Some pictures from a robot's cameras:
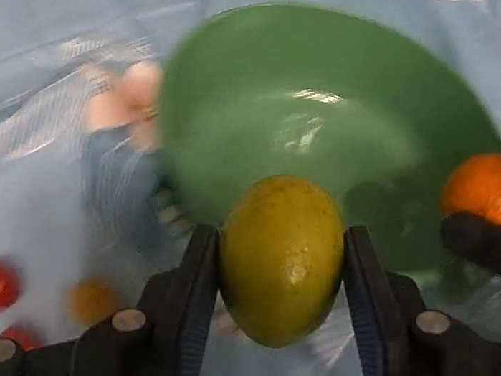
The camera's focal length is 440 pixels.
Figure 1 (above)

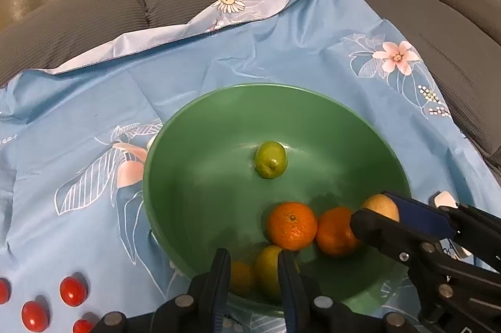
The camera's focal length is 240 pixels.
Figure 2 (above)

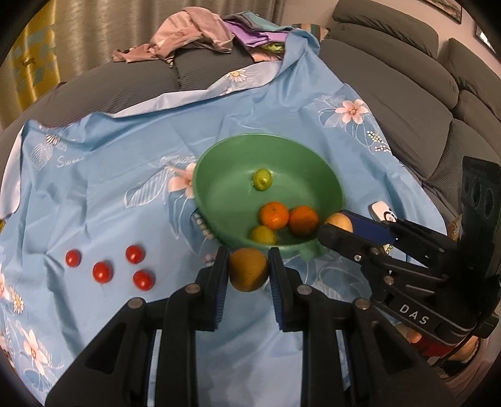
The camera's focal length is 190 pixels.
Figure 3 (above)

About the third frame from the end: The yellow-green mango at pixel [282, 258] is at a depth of 0.100 m.
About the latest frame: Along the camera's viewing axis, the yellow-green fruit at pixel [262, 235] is 0.243 m out.
